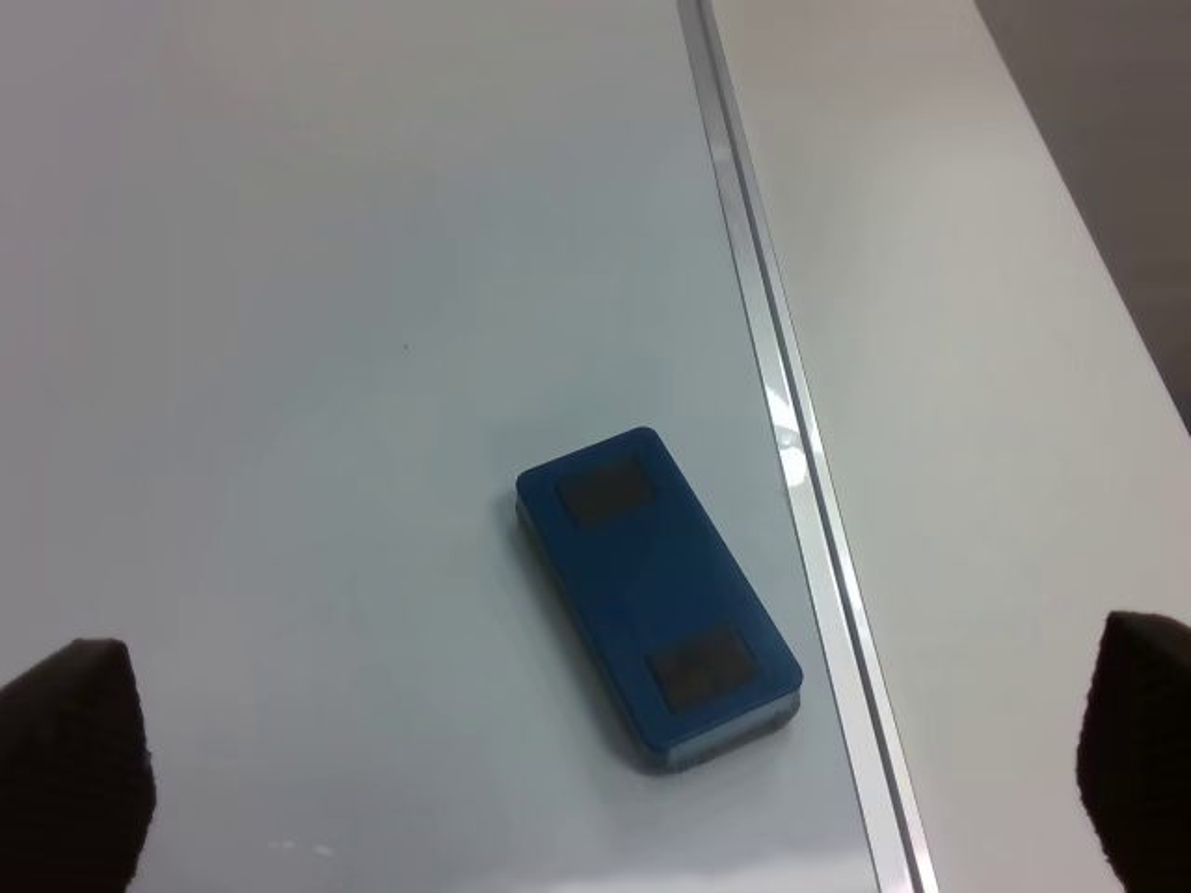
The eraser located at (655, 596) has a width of 5.7 cm.
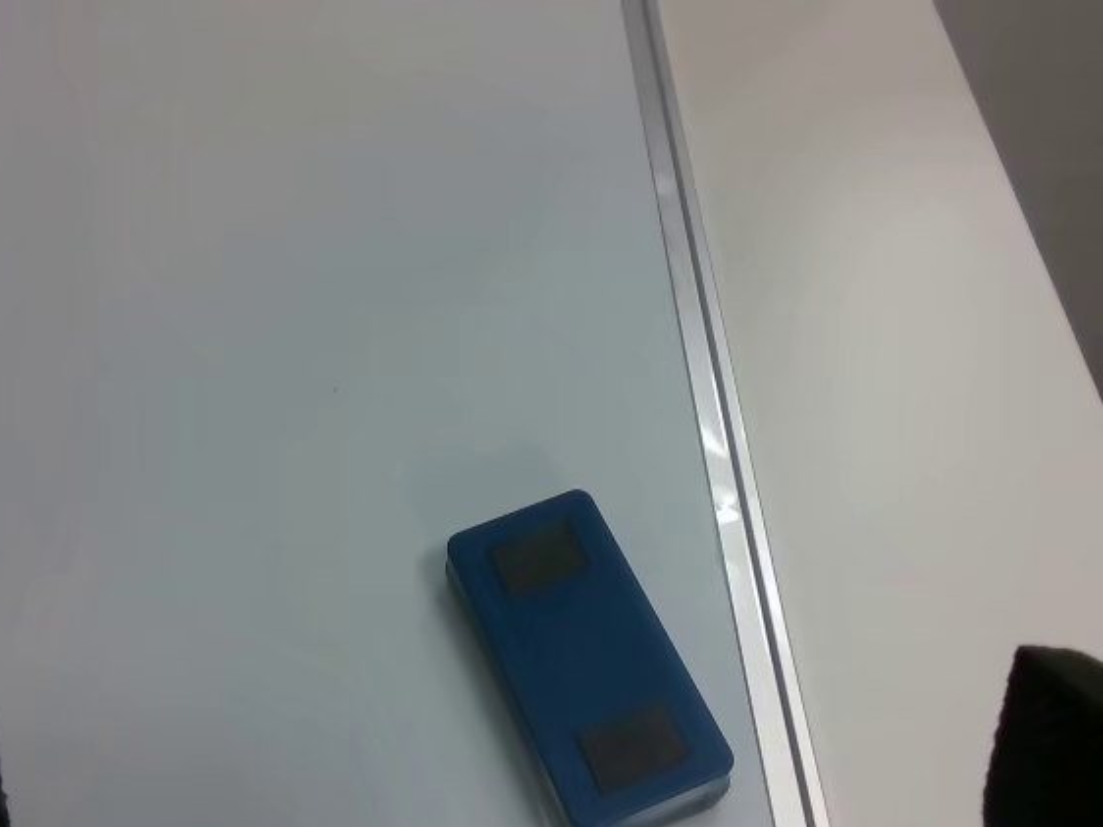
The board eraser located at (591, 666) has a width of 5.6 cm.
